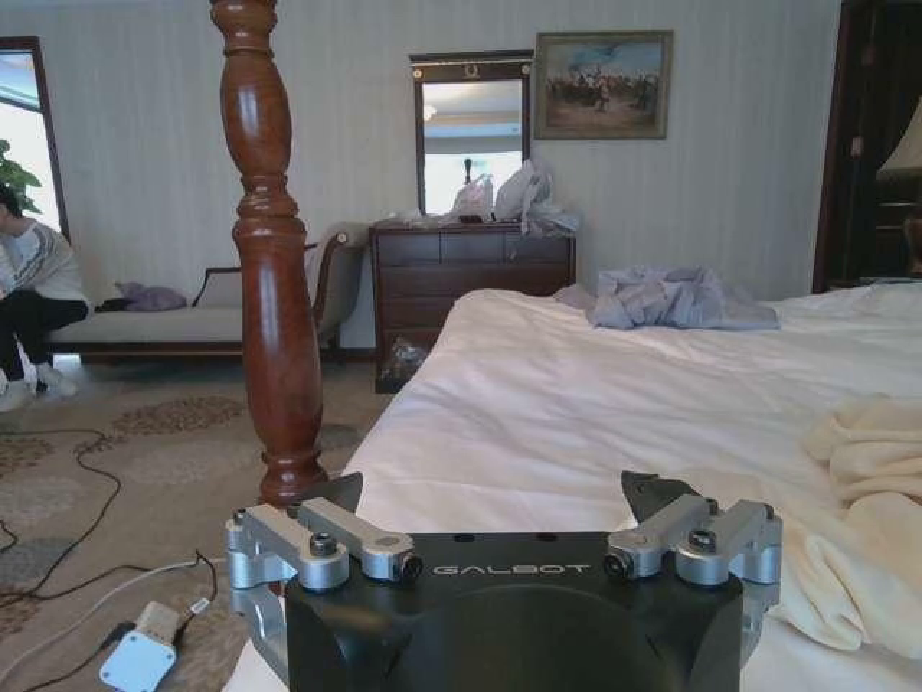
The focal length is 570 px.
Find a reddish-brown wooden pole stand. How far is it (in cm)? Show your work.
Position in the image: (280, 335)
Opposite edges: (239, 254), (303, 246)
Span in pixels = sqrt((303 - 239)^2 + (254 - 246)^2) = 64 px
Real span ≈ 7.8 cm
Distance = focal length * real span / span in pixels = 570 * 7.8 / 64 = 69.5 cm
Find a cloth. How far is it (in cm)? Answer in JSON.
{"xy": [30, 313], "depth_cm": 296.0}
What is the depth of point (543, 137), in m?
3.54
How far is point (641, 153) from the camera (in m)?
3.53
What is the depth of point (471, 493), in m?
0.41
